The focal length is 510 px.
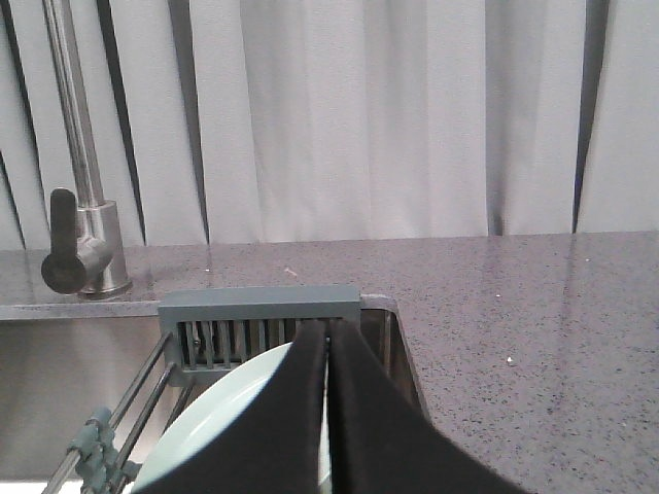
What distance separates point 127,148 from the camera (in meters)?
0.63

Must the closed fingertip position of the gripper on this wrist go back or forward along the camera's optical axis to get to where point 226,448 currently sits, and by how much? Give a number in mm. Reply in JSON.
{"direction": "back", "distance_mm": 52}

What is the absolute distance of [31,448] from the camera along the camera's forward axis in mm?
538

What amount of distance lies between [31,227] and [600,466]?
2.189 feet

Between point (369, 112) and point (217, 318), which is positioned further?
point (369, 112)

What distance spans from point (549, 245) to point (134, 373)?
1.570ft

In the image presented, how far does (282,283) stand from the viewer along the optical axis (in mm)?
539

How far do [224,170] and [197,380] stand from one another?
25.6 centimetres

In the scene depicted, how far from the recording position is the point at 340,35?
58.8 cm

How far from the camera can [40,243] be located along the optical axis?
0.68m

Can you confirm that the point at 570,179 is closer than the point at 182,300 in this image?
No

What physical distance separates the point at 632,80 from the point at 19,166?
28.91 inches

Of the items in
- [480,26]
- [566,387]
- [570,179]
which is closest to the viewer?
[566,387]

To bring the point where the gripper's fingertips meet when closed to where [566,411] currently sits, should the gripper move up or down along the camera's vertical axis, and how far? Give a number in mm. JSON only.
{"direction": "down", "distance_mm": 79}

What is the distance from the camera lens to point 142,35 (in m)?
0.58

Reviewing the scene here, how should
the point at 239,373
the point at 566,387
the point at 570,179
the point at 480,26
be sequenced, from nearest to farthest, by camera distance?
the point at 566,387
the point at 239,373
the point at 480,26
the point at 570,179

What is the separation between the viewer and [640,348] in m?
0.39

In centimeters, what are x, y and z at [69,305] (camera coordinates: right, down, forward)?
(-25.3, 6.9, 51.0)

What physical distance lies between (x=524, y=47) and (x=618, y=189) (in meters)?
0.21

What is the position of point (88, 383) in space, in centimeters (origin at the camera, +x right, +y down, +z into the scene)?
(-23.9, 14.8, 52.1)

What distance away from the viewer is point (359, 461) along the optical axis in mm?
66

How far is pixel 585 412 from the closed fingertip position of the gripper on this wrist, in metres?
0.27

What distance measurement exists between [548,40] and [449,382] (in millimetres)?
420

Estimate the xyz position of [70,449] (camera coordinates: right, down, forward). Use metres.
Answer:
(-0.157, 0.131, 0.320)

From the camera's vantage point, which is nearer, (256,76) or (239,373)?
(239,373)

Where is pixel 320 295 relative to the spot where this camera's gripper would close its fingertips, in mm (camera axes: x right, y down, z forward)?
(-8, 30, 379)

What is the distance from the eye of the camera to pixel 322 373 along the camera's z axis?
0.09 m
